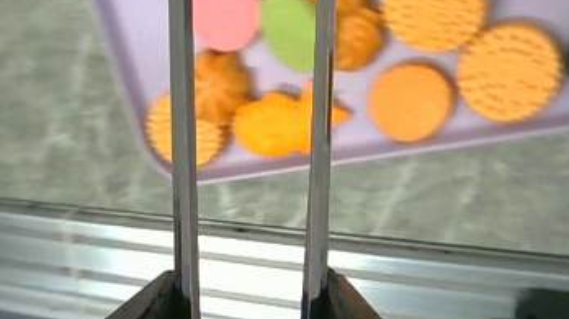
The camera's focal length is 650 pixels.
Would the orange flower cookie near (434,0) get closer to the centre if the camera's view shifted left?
no
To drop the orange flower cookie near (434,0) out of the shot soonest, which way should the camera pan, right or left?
left
